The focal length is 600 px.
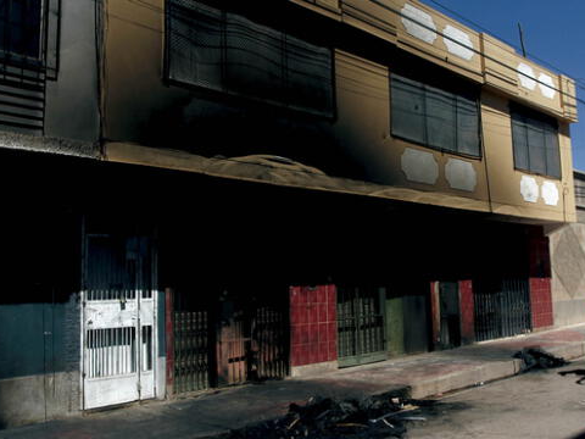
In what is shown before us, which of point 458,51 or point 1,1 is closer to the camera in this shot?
point 1,1

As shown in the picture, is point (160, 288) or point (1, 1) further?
point (160, 288)

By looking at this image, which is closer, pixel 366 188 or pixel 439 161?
pixel 366 188

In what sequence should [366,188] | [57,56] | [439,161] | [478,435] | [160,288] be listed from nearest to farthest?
[478,435] → [57,56] → [160,288] → [366,188] → [439,161]

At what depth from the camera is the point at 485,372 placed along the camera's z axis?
10.5 m

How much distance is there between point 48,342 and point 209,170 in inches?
117

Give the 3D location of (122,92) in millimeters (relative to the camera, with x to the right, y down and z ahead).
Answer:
(-2175, -1635, 7843)

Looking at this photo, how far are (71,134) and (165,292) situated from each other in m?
2.68

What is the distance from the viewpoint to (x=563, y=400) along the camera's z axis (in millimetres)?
7859

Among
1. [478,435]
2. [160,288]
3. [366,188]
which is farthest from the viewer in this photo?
[366,188]

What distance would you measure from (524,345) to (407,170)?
5196 mm

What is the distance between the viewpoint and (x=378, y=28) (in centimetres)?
1153

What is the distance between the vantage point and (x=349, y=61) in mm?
11239

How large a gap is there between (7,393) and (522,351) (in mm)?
9230

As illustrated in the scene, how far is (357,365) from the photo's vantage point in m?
11.6

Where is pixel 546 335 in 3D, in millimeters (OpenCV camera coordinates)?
(6673, 3057, 15445)

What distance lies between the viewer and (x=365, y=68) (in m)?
11.6

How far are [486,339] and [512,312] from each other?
1472 mm

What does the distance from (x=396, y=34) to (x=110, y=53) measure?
6.27 meters

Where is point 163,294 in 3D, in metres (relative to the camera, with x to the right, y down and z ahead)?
(-1.86, 1.09, 8.83)

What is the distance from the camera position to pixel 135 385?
840cm

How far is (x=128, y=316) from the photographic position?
843cm

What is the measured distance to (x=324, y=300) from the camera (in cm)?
1111
